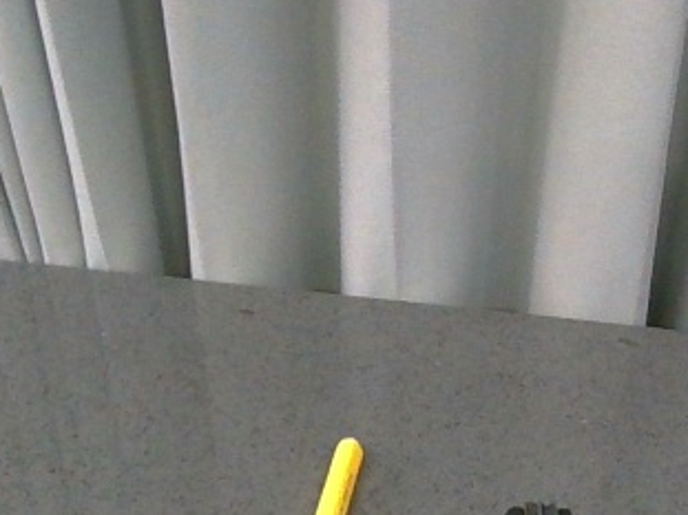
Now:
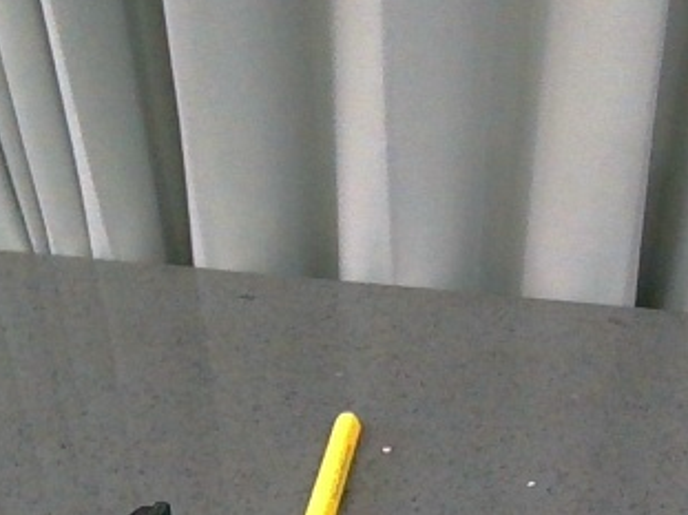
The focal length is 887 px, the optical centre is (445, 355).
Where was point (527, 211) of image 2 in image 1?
[537, 225]
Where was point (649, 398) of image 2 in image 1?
[662, 424]
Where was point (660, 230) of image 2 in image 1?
[673, 247]
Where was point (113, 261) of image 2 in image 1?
[109, 272]
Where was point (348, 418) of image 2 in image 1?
[350, 444]
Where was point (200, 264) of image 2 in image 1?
[198, 276]
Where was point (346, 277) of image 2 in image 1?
[348, 291]
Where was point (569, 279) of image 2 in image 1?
[579, 295]
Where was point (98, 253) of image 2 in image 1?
[93, 263]
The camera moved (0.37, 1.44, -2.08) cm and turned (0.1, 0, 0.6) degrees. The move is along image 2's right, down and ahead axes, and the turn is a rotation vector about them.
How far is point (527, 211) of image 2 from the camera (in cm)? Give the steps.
In image 1: (537, 225)
Lens distortion: small
With the camera's turn undone = (537, 225) rotated by (-0.1, 0, -0.6) degrees = (536, 226)
Shift in y = 226 - 211 = 15 px
Pixels from centre = 226 - 355 = -129 px
Depth = (focal length * move down - pixels from centre * move ahead) / shift = (887 * 1.44 - (-129) * (-2.08)) / 15 = (1277.28 - 268.32) / 15 = 1008.96 / 15 = 67.3 cm
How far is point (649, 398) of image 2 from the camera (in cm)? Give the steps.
In image 1: (662, 424)
Lens distortion: small
With the camera's turn undone = (662, 424) rotated by (-0.1, 0, -0.6) degrees = (663, 423)
Shift in y = 423 - 398 = 25 px
Pixels from centre = 423 - 355 = 68 px
Depth = (focal length * move down - pixels from centre * move ahead) / shift = (887 * 1.44 - 68 * (-2.08)) / 25 = (1277.28 - (-141.44)) / 25 = 1418.72 / 25 = 56.7 cm
